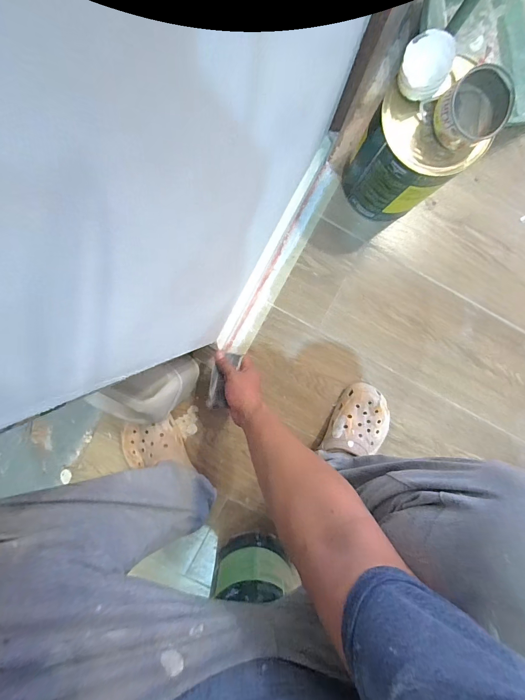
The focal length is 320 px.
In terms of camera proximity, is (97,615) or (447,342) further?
(447,342)

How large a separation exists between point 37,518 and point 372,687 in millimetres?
317

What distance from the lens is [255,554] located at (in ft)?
2.057

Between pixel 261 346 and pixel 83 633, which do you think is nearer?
pixel 83 633

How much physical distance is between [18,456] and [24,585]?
0.542 m

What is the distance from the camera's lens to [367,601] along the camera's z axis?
0.230 m

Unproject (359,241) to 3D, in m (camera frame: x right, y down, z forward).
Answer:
(0.200, -0.224, 0.666)

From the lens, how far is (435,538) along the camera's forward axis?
0.902 feet

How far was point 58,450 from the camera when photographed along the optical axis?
0.697 m

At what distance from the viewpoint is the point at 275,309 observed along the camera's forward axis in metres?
0.662

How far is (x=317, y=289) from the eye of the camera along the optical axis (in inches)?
25.99

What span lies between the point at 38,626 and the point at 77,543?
0.067 metres

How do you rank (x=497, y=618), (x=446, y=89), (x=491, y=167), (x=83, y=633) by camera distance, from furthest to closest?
(x=491, y=167) > (x=446, y=89) > (x=83, y=633) > (x=497, y=618)

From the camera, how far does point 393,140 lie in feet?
1.476

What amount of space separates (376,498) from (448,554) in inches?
5.14

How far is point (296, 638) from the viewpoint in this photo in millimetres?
319

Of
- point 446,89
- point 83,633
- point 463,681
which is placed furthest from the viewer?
point 446,89

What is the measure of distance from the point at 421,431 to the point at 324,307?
1.113 feet

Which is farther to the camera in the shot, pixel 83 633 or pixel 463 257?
pixel 463 257

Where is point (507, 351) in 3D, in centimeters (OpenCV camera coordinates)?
(51.3, 0.3, 67.5)

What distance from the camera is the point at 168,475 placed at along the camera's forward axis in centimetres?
57.0

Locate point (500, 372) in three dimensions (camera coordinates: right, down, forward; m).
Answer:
(0.503, 0.048, 0.683)

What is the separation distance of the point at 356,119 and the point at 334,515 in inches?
27.98
